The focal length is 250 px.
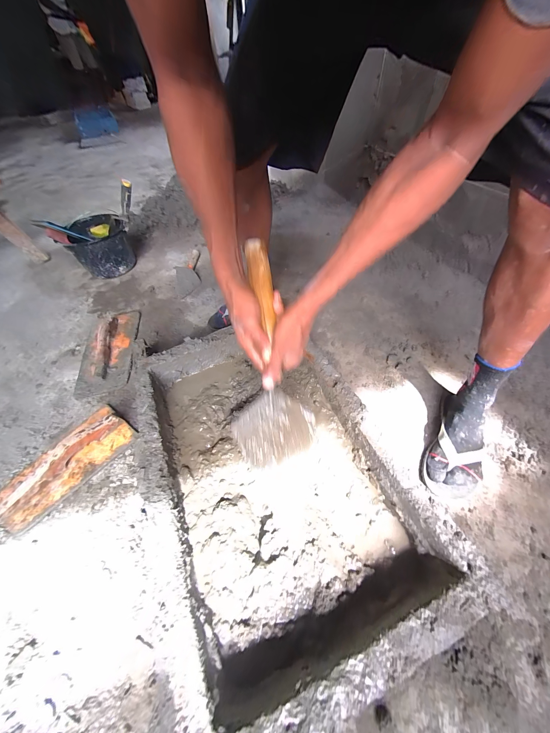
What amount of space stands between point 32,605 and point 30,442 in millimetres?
361

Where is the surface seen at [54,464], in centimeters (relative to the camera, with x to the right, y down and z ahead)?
(-47.8, 21.1, 54.5)

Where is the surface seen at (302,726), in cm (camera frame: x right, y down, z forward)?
(3.0, 40.2, 28.1)

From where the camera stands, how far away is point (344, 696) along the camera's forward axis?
0.29m

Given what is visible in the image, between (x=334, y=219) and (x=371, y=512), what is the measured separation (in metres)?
1.25

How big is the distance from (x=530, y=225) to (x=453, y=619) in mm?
508

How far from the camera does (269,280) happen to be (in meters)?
0.38

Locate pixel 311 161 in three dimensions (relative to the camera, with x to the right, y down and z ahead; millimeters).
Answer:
(75, -421, 516)

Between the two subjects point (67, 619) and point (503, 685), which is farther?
point (67, 619)

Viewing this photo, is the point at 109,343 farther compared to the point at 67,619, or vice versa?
the point at 109,343

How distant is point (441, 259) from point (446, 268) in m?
0.05

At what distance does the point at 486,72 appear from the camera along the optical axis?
0.617 feet

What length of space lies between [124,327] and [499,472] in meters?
1.10

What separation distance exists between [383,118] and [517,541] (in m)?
1.36

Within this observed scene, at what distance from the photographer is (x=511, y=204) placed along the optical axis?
1.094 ft

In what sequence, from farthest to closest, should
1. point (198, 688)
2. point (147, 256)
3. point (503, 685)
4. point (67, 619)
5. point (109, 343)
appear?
point (147, 256)
point (109, 343)
point (67, 619)
point (503, 685)
point (198, 688)

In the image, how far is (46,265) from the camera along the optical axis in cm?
122.4

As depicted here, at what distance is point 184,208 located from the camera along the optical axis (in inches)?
50.84

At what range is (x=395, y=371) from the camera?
27.04 inches

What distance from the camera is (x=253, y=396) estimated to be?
2.031 feet

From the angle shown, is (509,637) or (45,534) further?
(45,534)

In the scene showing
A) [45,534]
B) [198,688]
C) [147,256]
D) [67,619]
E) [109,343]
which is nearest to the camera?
[198,688]

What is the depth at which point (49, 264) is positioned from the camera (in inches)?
48.33
